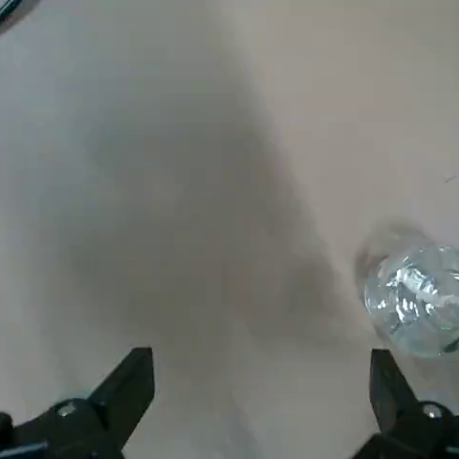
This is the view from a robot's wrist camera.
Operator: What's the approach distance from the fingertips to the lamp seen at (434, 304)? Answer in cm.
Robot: It's 9.2 cm.
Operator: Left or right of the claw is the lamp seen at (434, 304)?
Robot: Right.
